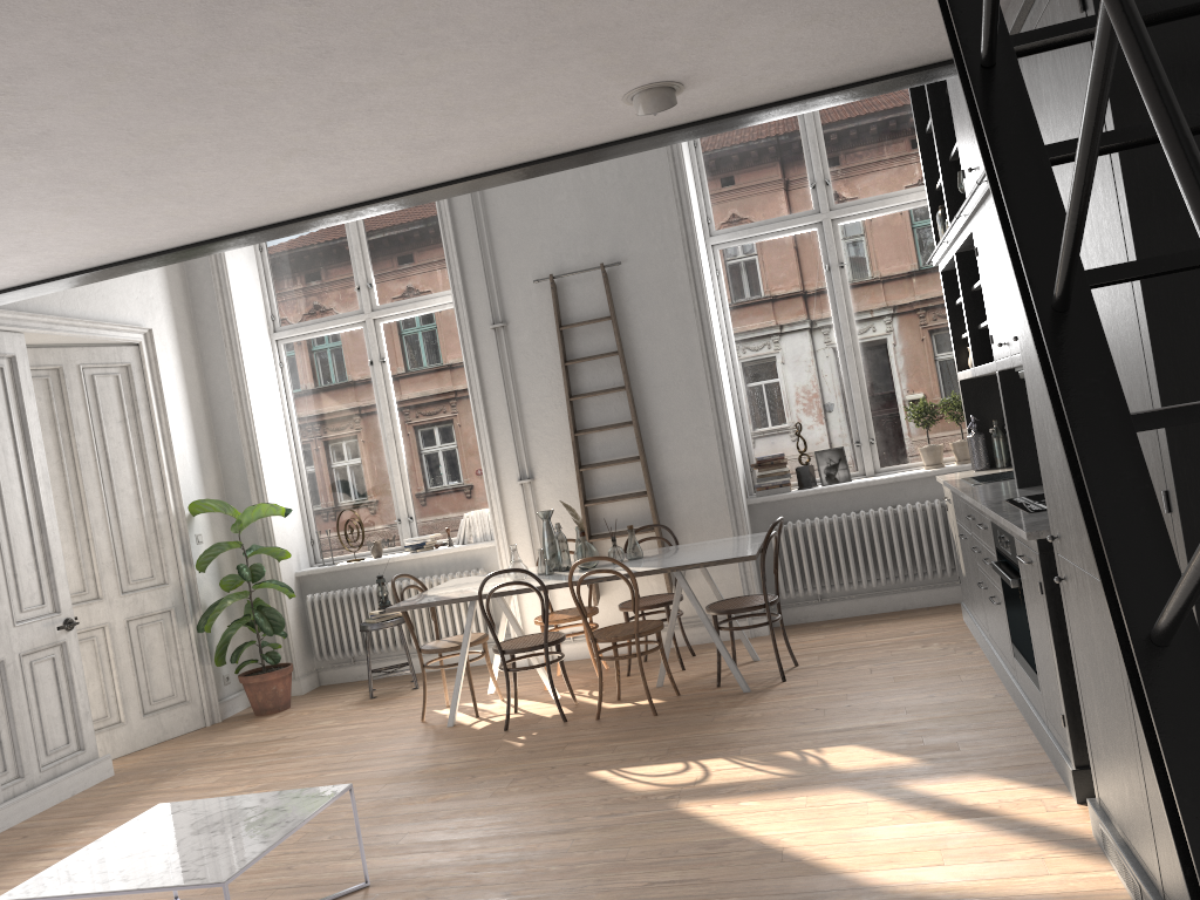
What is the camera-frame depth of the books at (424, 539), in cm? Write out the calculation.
Edge pixels: (404, 542), (440, 536)
Real size parallel to the image plane: about 29.6 cm
Apparent size = sqrt((440 - 404)^2 + (542 - 536)^2) = 36 px
Focal length: about 1040 px
Distance from the camera = focal length * real size / apparent size = 1040 * 29.6 / 36 = 855.1 cm
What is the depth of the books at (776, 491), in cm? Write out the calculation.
Edge pixels: (756, 493), (791, 489)
Real size parallel to the image plane: about 26.2 cm
Apparent size = sqrt((791 - 756)^2 + (493 - 489)^2) = 35 px
Distance from the camera = focal length * real size / apparent size = 1040 * 26.2 / 35 = 778.5 cm
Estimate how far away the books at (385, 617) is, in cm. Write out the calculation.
Edge pixels: (367, 617), (402, 617)
Real size parallel to the image plane: about 25.9 cm
Apparent size = 402 - 367 = 35 px
Distance from the camera = focal length * real size / apparent size = 1040 * 25.9 / 35 = 769.6 cm
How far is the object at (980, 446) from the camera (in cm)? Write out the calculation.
Edge pixels: (974, 415), (980, 471)
Real size parallel to the image plane: about 35.1 cm
Apparent size = sqrt((980 - 974)^2 + (471 - 415)^2) = 56 px
Distance from the camera = focal length * real size / apparent size = 1040 * 35.1 / 56 = 651.9 cm
